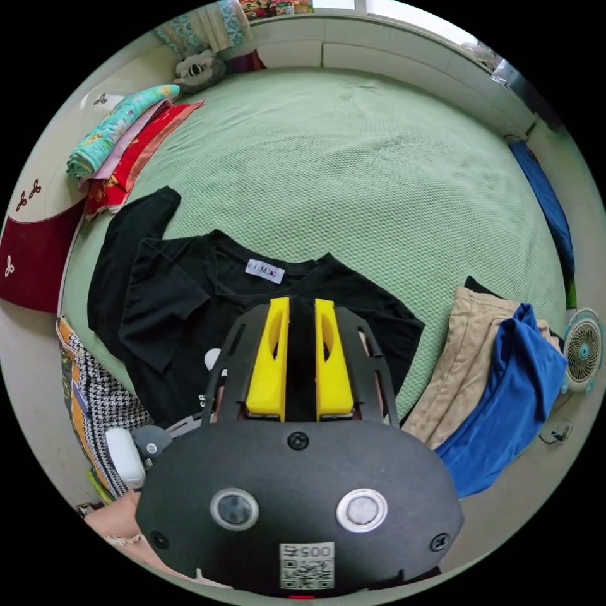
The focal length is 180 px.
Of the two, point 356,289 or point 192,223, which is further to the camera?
point 192,223

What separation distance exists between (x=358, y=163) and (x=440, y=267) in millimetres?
265

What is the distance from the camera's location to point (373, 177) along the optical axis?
280 millimetres

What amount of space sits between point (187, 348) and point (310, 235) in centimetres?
30.1

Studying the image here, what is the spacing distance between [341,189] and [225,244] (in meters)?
0.234

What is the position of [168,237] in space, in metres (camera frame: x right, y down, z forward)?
(-0.297, -0.151, 0.299)

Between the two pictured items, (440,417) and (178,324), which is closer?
(440,417)

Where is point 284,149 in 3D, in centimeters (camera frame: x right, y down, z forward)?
(-4.6, -35.4, 30.5)

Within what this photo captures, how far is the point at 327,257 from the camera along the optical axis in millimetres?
262

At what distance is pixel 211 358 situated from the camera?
0.276 meters

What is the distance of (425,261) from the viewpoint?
25.4cm

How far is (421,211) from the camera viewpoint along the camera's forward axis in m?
0.264

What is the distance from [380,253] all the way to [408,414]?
0.895 ft

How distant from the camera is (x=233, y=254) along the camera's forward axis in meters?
0.284

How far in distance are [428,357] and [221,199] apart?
48.2 centimetres

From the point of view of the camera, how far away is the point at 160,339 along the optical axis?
0.274 m

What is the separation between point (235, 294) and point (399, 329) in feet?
0.860

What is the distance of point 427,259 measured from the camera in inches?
10.01

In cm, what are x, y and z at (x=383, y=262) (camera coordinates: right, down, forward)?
(12.7, -7.2, 26.4)

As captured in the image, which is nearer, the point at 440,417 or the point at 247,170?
the point at 440,417

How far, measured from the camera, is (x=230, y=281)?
0.926 feet
